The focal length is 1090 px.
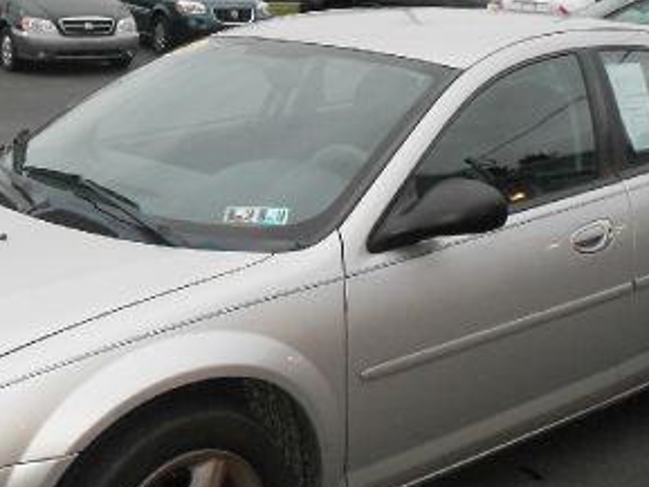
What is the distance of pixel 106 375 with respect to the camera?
239 centimetres

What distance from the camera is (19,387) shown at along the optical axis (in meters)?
2.30

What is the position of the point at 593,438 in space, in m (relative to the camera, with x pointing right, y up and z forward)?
(0.99, -0.72, 4.15)

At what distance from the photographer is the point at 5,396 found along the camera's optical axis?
2.28m

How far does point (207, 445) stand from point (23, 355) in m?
0.51

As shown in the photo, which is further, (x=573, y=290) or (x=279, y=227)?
(x=573, y=290)

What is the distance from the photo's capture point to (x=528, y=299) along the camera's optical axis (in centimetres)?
328

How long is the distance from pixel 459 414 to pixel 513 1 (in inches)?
761

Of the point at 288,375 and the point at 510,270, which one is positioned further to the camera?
the point at 510,270

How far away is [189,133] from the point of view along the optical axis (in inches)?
137

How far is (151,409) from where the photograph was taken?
251 centimetres

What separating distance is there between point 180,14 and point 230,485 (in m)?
15.4

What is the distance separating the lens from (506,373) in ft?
10.8

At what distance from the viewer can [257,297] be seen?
2662 millimetres

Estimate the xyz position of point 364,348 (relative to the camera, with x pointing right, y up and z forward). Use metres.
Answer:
(0.10, -0.27, 2.87)

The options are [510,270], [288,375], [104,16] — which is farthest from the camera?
[104,16]

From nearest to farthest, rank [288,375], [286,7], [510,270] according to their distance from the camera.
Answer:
[288,375] < [510,270] < [286,7]

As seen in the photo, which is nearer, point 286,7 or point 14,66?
point 14,66

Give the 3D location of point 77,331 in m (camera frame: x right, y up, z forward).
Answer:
(-0.55, -0.20, 2.41)

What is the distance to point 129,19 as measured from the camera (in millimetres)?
15981

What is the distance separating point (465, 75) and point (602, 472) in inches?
59.6

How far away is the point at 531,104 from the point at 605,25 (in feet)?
2.29

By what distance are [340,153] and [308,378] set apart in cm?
71
